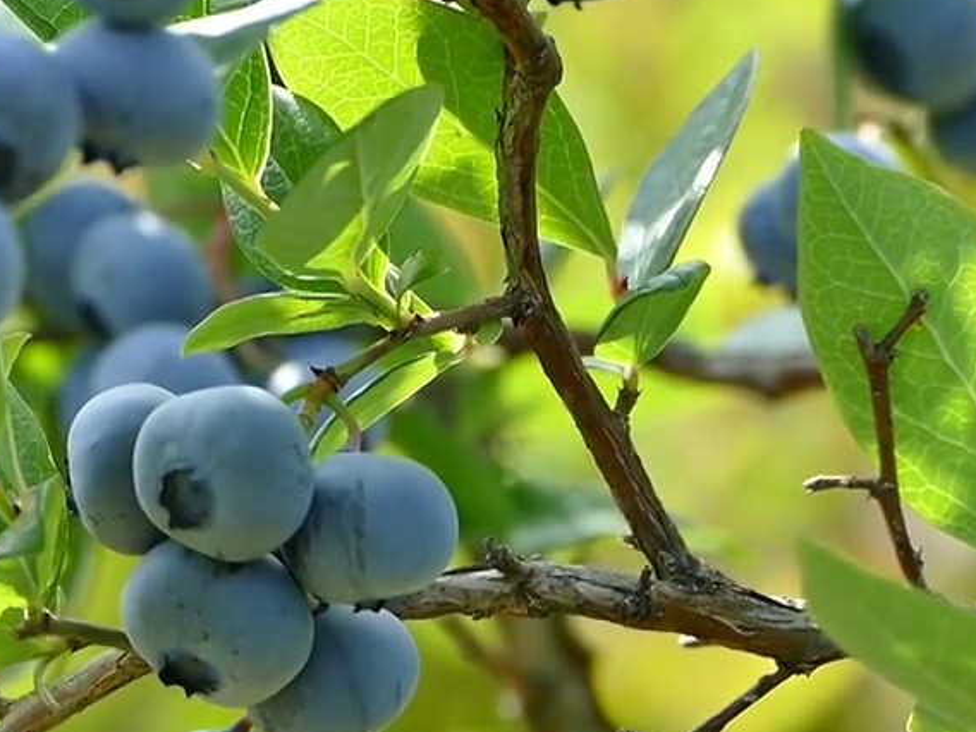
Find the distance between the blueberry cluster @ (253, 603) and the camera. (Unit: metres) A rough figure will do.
0.27 metres
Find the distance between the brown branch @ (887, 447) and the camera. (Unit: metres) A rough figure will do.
0.29 metres
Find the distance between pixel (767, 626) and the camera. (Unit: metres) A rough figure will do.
0.29 metres
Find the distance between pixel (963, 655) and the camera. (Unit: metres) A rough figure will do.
0.25 metres
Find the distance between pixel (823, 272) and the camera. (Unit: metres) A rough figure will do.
0.30 metres
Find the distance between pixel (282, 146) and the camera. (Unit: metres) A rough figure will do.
0.29 metres
